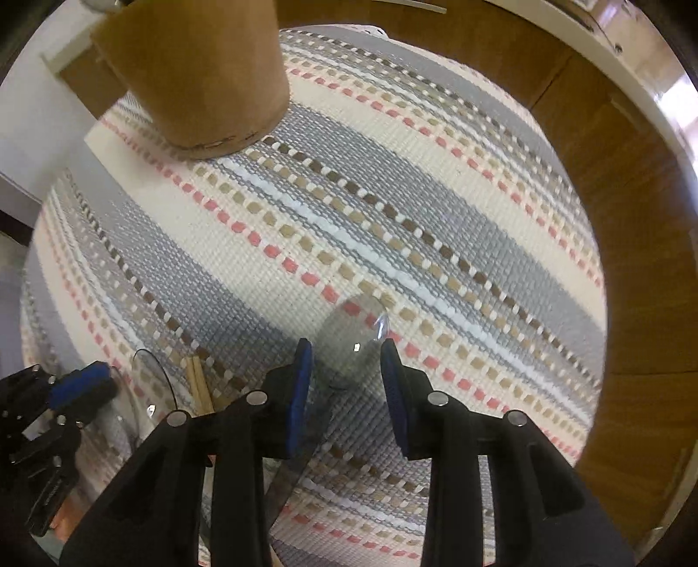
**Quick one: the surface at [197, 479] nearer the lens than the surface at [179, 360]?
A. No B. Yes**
B

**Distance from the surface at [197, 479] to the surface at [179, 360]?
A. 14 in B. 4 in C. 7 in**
B

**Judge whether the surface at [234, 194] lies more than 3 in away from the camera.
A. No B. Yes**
B

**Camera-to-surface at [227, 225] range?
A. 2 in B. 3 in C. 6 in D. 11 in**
C

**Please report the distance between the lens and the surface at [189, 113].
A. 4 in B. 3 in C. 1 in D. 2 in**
A

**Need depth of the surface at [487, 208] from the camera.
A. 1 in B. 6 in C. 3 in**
B

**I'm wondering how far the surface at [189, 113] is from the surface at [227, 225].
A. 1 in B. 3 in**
B

